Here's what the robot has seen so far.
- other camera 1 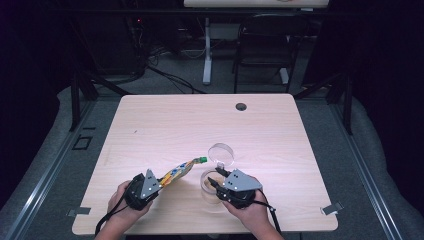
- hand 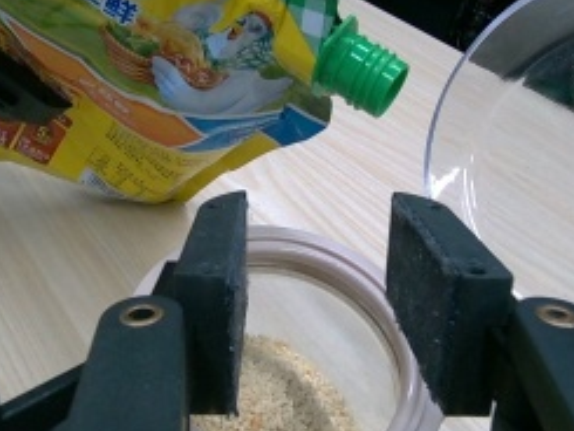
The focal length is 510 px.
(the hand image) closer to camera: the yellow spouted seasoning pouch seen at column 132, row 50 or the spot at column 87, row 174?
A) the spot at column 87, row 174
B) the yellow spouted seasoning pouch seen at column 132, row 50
B) the yellow spouted seasoning pouch seen at column 132, row 50
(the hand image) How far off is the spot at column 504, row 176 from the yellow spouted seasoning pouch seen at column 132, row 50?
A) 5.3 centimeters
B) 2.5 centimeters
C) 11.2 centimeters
C) 11.2 centimeters
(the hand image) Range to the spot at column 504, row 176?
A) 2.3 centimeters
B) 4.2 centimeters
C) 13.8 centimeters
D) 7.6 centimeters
C) 13.8 centimeters
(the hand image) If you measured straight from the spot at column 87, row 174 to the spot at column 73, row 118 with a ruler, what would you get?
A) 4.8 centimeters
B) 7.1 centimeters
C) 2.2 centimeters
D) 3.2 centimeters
D) 3.2 centimeters
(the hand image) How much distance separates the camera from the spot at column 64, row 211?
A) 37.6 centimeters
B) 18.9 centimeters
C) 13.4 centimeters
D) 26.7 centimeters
D) 26.7 centimeters
